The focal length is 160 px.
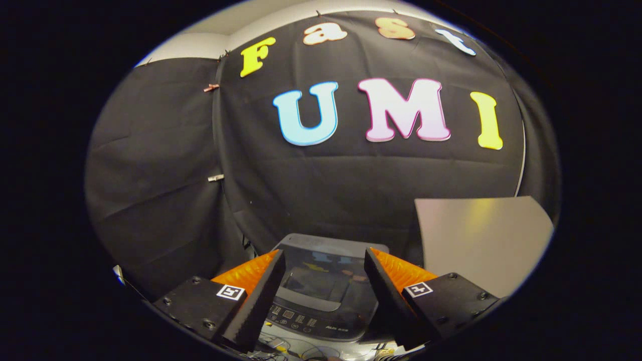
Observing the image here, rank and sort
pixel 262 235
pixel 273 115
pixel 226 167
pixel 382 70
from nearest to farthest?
pixel 382 70 → pixel 273 115 → pixel 226 167 → pixel 262 235

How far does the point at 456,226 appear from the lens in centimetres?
19.0

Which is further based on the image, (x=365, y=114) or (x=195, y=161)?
(x=195, y=161)

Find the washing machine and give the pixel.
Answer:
[321, 288]

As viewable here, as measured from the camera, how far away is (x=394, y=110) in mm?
539

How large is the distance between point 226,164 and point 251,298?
3.481 ft

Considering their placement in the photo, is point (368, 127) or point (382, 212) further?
point (382, 212)

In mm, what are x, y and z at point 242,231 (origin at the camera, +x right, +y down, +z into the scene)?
(-601, 364, 1036)

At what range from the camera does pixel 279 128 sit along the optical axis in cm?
74.0

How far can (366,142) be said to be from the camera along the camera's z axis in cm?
63.2

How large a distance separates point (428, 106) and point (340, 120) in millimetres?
379

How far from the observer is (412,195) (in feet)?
2.082

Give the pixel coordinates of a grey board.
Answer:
(481,240)

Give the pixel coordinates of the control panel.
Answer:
[301,318]

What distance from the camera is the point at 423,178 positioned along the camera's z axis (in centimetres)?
59.2

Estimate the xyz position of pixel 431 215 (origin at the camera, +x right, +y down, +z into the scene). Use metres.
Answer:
(0.186, 0.057, 0.242)

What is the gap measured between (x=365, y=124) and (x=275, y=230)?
889 millimetres

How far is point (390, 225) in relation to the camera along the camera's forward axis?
0.718 m

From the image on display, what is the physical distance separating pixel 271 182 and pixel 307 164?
0.852 feet

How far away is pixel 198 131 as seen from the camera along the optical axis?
2.417 feet
